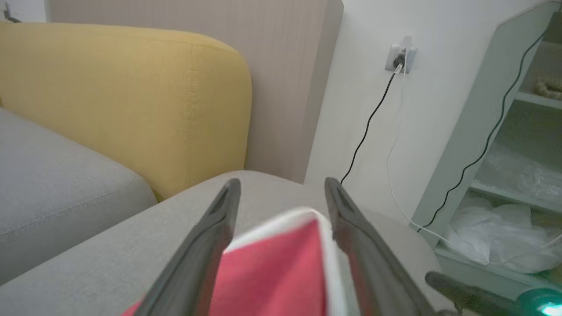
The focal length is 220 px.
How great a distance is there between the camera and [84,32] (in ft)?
1.83

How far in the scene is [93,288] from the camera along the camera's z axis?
8.53 inches

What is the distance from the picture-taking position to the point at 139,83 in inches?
19.16

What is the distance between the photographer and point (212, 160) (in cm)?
60.1

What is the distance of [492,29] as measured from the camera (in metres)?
0.65

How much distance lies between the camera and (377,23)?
766mm

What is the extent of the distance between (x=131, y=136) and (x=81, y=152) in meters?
0.17

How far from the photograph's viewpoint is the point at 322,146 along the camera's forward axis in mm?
1004

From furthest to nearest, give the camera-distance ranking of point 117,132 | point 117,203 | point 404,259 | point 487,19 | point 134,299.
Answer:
point 487,19 > point 117,132 > point 117,203 > point 404,259 > point 134,299

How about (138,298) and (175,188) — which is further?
(175,188)

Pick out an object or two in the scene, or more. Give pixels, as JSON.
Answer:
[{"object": "red cloth", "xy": [272, 263]}]

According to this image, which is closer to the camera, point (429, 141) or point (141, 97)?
point (141, 97)

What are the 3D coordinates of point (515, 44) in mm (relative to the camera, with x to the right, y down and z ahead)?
(618, -329, 527)

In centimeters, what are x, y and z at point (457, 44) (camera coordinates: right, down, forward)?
(59.6, -41.9, 69.8)

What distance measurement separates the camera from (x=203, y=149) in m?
0.56

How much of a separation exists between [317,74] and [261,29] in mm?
225

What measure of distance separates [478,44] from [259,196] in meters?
0.87

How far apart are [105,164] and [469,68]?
1.16 meters
